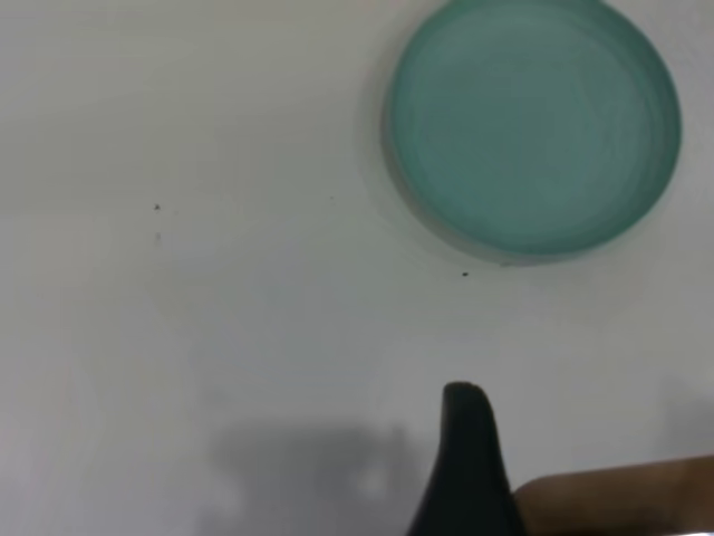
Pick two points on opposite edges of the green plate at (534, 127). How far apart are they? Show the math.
Physical size ≈ 20.7 cm
Opposite edges: (384, 128), (681, 128)
Apparent size = 681 − 384 = 297 px
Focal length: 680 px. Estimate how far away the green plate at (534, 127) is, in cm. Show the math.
Depth = focal length × physical size ÷ apparent size = 680 × 20.7 ÷ 297 = 47.4 cm
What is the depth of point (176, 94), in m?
0.48
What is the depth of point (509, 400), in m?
0.44
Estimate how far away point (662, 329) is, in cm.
45.4
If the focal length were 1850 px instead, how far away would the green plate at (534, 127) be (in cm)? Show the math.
Depth = focal length × physical size ÷ apparent size = 1850 × 20.7 ÷ 297 = 128.9 cm
